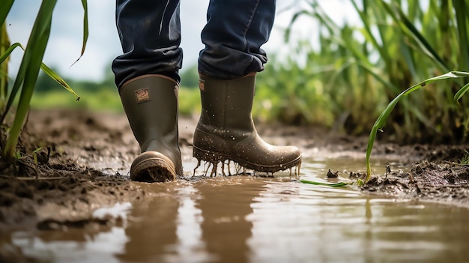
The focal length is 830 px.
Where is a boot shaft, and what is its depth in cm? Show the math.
Pixel: (151, 109)
Opposite edges: (145, 75), (156, 143)
Span in pixels = √((156 - 145)² + (143 - 75)²) = 69 px
True span ≈ 18.4 cm
Distance = focal length × true span / span in pixels = 830 × 18.4 / 69 = 221.3 cm
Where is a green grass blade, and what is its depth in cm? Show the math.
Pixel: (325, 183)
Opposite edges: (300, 180), (351, 183)
Span in pixels = √((351 - 300)² + (183 - 180)²) = 51 px
True span ≈ 12.6 cm
Distance = focal length × true span / span in pixels = 830 × 12.6 / 51 = 205.1 cm
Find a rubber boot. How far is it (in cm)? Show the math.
Pixel: (236, 128)
Opposite edges: (199, 81), (273, 171)
Span in pixels = √((273 - 199)² + (171 - 81)²) = 117 px
True span ≈ 32.2 cm
Distance = focal length × true span / span in pixels = 830 × 32.2 / 117 = 228.4 cm
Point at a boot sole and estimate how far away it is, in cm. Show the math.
Pixel: (242, 162)
Opposite edges: (192, 154), (299, 168)
Span in pixels = √((299 - 192)² + (168 - 154)²) = 108 px
True span ≈ 29.7 cm
Distance = focal length × true span / span in pixels = 830 × 29.7 / 108 = 228.2 cm
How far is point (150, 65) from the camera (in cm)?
216.5
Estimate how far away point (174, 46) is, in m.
2.217
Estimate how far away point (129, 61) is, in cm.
217.4
